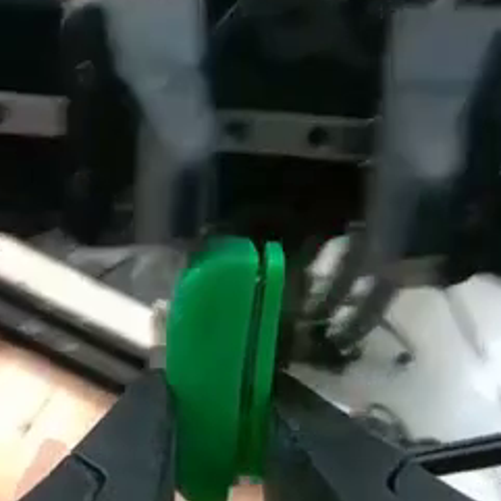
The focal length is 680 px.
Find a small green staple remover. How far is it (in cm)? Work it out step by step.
Pixel: (225, 368)
Endpoints: (164, 365), (271, 377)
Size in the image = √((271 - 164)² + (377 - 365)²) = 108 px
Physical size ≈ 1.5 cm
Depth = focal length · physical size / size in the image = 680 · 1.5 / 108 = 9.4 cm
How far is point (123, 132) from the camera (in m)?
0.154
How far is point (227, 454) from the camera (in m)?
0.097
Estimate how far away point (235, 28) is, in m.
0.169
